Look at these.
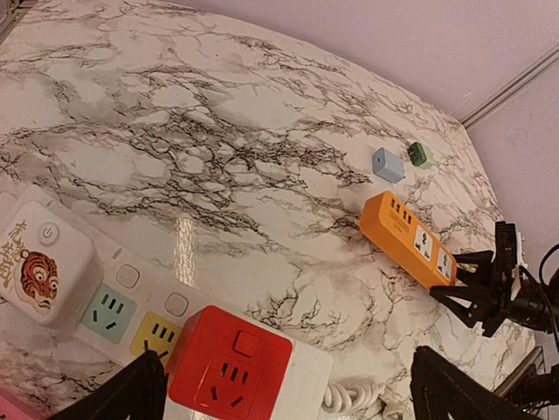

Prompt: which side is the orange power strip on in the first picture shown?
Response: Right.

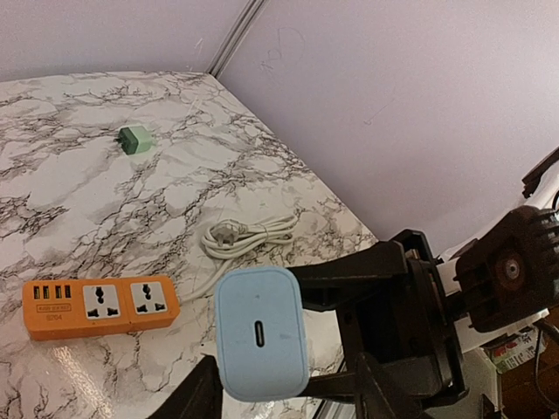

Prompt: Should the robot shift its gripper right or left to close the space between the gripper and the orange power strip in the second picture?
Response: Left.

